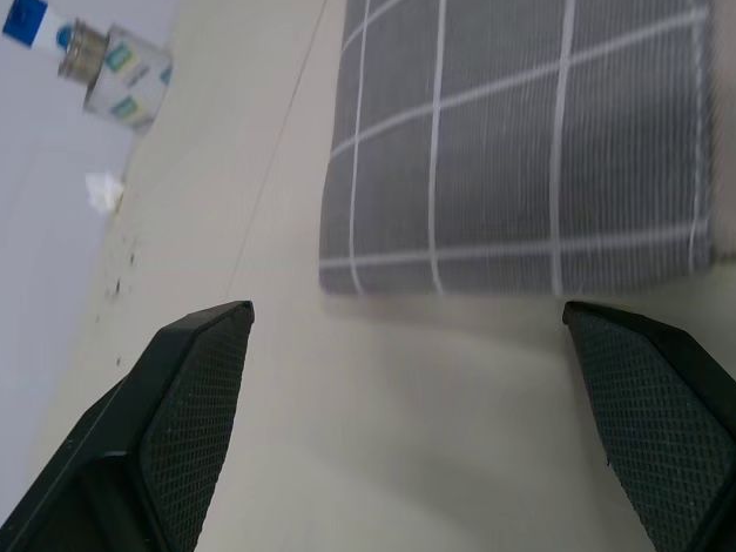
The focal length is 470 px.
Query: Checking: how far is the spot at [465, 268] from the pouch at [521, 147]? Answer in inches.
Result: 1.2 in.
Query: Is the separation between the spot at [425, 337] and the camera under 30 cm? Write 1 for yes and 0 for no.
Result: 1
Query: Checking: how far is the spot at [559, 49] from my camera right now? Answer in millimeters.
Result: 90 mm.
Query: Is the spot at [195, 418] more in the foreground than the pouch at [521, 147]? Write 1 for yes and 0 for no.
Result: 1
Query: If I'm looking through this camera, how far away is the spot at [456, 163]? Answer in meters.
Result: 0.108 m.
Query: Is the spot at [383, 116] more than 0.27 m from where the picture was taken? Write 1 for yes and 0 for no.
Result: 0
